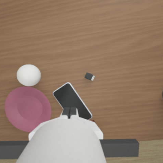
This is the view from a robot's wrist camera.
Estimate the distance from the camera to the phone seen at column 71, row 100. I need it in centimeters. Answer: 33.3
How far does the camera sit from the plate seen at column 27, row 108? I need it in centimeters. Answer: 34.5
Say the depth of the plug seen at column 89, row 76. I need it in centimeters. Answer: 31.8
